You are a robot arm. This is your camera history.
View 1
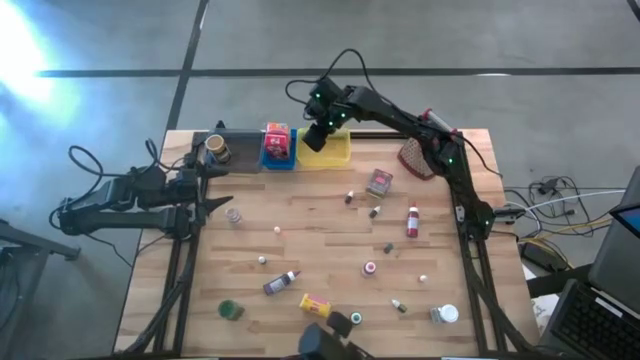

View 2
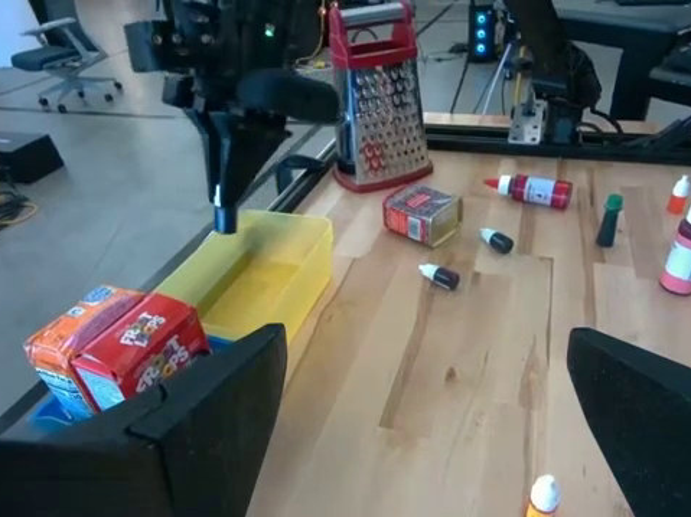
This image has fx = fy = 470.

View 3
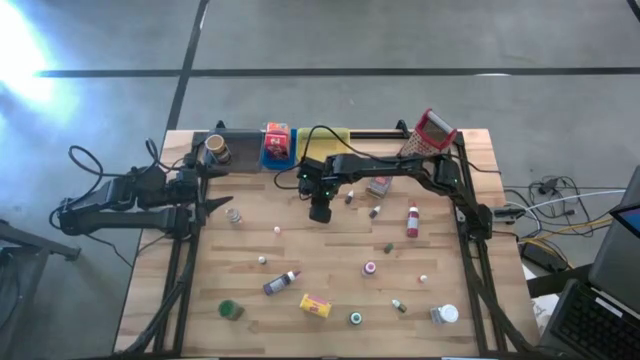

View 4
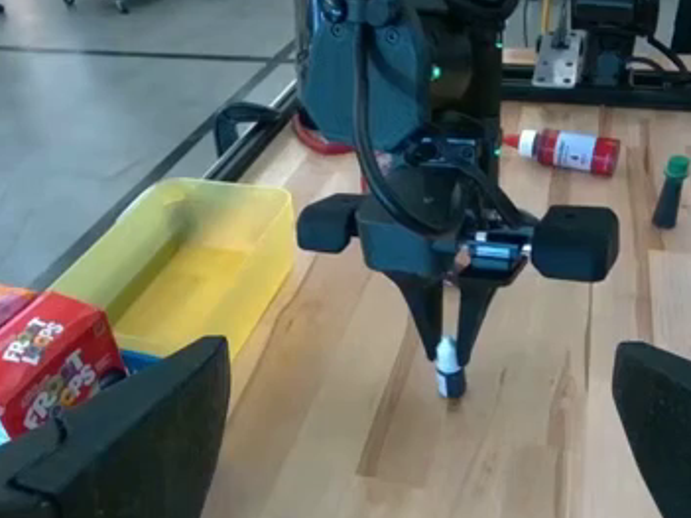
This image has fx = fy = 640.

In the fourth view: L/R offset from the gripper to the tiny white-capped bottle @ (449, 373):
right by 3.8 centimeters
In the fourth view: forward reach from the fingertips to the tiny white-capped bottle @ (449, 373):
23.1 centimeters
